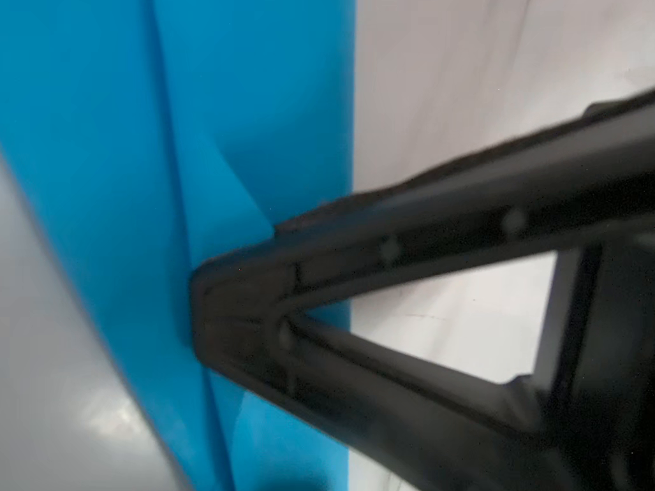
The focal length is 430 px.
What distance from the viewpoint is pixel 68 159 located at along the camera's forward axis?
5.5 cm

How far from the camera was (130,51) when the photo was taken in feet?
0.193

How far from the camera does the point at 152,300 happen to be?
0.214 ft

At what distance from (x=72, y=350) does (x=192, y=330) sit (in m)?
0.017

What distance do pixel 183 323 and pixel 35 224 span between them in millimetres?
24

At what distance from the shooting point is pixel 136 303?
0.063 m

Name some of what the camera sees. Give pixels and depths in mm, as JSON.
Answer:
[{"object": "paper plane", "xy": [94, 107], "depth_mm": 57}]

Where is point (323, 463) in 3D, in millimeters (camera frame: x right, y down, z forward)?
(-1, 46, 93)

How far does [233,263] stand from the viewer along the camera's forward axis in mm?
62

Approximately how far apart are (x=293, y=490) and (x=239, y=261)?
0.054 m

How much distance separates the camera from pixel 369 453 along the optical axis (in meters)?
0.063

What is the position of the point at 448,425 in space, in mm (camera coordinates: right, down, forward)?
(19, 26, 64)

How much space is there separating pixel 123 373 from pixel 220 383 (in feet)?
0.055

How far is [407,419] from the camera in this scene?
0.062 metres

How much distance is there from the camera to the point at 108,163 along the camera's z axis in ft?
0.192
